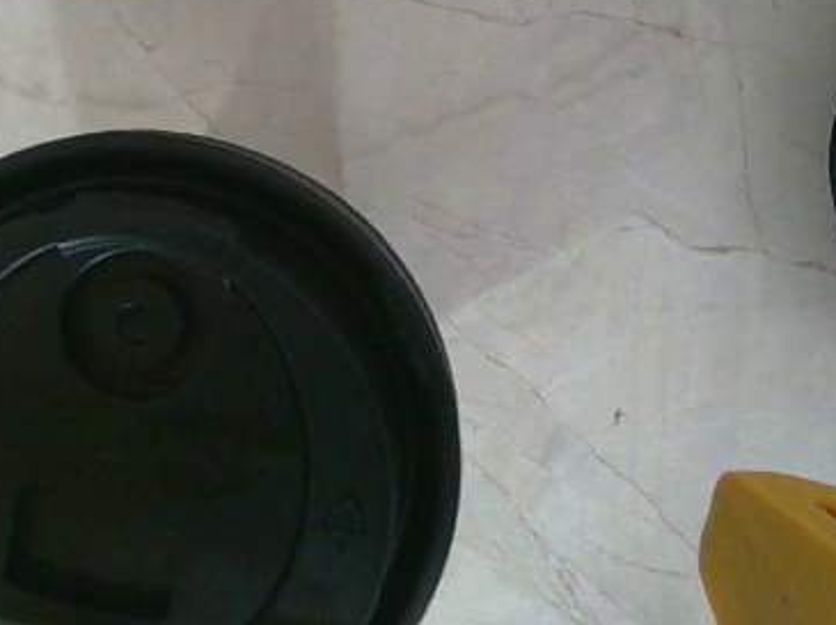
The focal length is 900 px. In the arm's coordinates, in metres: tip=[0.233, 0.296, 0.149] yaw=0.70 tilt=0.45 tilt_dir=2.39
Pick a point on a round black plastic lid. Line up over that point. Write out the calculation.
Round black plastic lid: pixel (140, 381)
Spot straight below the gripper: (307, 470)
Error right in the picture: about -0.021 m
Error up in the picture: about 0.011 m
Picture right, in the arm's axes = (cos(yaw), sin(yaw)) = (cos(0.70), sin(0.70)) = (0.765, 0.644)
Picture up, in the arm's axes = (-sin(yaw), cos(yaw)) = (-0.644, 0.765)
Move = error right * picture right + error up * picture up = -0.021 * (0.765, 0.644) + 0.011 * (-0.644, 0.765) = (-0.023, -0.005) m
Goal = tip + move = (0.233, 0.296) + (-0.023, -0.005) = (0.210, 0.291) m
Distance to move = sqrt((-0.023)^2 + (-0.005)^2) = 0.024 m
Lined up before the move (within 0.02 m)? 0.024 >= 0.02, so no
